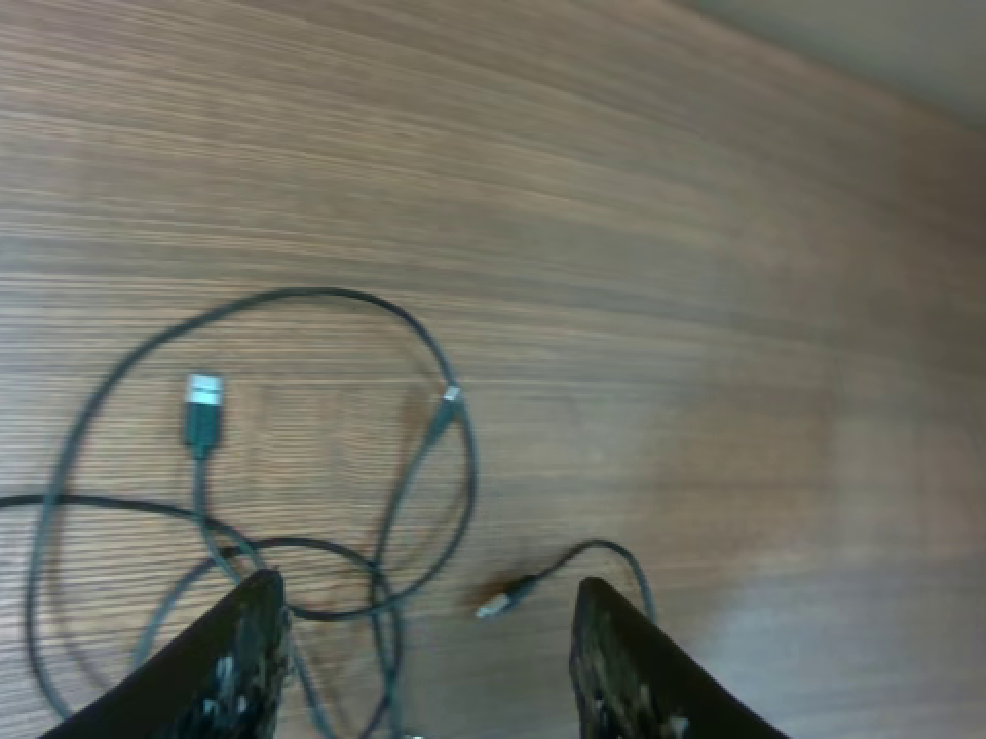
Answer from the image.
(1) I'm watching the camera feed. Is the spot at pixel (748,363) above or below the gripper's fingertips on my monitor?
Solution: Above.
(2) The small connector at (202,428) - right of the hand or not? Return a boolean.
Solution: False
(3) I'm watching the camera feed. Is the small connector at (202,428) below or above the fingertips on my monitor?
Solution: Above.
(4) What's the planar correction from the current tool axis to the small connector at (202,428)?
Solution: Left: 3.8 inches / down: 2.6 inches.
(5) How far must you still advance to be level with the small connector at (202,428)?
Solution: Approximately 6.3 inches.
